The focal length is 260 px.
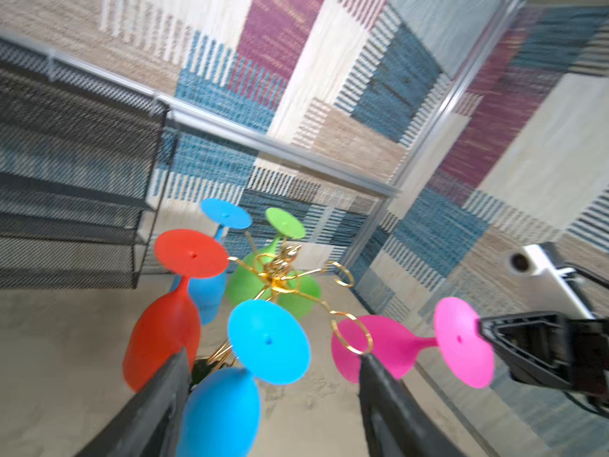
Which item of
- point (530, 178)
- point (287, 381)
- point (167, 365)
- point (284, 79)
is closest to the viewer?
point (167, 365)

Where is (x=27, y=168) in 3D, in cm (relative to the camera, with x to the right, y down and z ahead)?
(-46.7, -9.5, 37.2)

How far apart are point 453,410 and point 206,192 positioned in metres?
0.888

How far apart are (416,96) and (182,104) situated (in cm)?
67.1

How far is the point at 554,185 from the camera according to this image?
2.286ft

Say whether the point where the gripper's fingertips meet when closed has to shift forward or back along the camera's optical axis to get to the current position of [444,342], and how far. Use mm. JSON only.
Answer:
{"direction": "forward", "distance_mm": 168}

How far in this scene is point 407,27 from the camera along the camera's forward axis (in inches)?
24.68

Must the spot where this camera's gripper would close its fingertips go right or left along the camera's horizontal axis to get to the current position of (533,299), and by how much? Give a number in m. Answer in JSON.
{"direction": "right", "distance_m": 0.273}

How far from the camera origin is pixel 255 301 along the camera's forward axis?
0.241 meters

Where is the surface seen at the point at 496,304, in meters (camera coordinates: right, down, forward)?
(0.505, 0.189, 0.763)

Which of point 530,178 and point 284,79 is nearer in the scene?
point 284,79

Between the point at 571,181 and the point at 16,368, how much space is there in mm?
1132

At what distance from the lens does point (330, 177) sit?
795mm

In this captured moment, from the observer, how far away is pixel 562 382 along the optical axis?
0.903ft

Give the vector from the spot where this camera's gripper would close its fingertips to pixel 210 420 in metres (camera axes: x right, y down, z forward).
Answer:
(-0.074, 0.116, 0.135)

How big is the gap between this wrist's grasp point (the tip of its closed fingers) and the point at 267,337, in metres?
0.135

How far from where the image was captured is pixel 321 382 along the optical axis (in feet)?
1.983

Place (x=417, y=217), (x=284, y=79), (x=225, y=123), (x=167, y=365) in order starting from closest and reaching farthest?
(x=167, y=365) → (x=225, y=123) → (x=284, y=79) → (x=417, y=217)

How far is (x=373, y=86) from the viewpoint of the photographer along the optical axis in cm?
67.6

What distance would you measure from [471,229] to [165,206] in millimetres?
841

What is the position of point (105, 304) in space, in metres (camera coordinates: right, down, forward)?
(-0.404, 0.144, 0.475)

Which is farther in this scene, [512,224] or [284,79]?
[512,224]

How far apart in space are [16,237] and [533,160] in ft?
3.774

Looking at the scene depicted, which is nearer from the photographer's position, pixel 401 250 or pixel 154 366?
pixel 154 366

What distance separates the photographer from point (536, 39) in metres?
0.740

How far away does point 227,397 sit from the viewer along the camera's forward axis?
233 mm

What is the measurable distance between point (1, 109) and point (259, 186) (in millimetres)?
476
